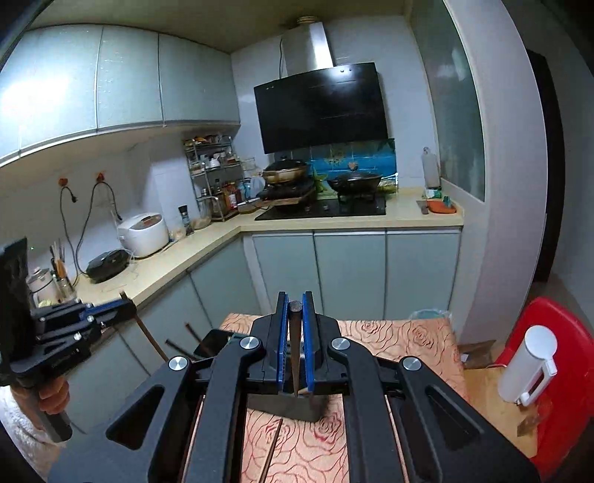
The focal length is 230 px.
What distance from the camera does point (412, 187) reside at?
4.499 ft

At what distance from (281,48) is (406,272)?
5.480 feet

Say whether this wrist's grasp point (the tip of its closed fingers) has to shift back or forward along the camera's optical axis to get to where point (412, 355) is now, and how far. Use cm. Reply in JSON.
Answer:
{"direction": "forward", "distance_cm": 30.2}

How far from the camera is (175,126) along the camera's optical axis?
3.452 feet

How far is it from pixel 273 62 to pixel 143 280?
1634 millimetres

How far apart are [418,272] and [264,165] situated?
131.4 centimetres

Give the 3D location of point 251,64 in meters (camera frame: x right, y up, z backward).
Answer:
(-0.334, 1.384, -1.347)

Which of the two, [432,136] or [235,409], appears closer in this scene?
[235,409]

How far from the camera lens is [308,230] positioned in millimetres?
1160

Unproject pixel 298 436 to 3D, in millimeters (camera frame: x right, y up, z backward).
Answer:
(6, -349, -305)

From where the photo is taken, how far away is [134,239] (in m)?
0.97

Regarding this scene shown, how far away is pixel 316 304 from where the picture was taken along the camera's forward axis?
133.6cm

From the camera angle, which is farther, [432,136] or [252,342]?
[432,136]

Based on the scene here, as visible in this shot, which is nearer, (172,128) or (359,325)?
(359,325)

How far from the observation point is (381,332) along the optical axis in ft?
1.71

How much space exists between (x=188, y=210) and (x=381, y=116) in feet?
4.49

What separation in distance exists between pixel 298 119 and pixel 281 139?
184 millimetres

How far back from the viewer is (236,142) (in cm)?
167.1

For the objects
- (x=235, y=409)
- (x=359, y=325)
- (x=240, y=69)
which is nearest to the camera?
(x=235, y=409)

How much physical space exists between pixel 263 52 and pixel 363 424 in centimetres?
195.2

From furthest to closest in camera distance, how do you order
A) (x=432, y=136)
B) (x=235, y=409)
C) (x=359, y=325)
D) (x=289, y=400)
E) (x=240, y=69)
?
(x=240, y=69) → (x=432, y=136) → (x=359, y=325) → (x=289, y=400) → (x=235, y=409)

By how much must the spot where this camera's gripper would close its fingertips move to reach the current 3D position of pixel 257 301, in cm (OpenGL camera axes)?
(-25.3, -35.1, -135.8)

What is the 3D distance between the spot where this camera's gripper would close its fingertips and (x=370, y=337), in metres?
0.47

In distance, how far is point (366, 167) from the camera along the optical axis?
1.43m

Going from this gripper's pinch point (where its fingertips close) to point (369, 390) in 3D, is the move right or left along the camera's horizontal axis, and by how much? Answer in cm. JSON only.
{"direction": "right", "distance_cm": 2.0}

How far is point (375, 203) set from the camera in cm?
123.5

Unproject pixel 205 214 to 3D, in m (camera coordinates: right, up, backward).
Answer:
(-0.610, 0.200, -1.469)
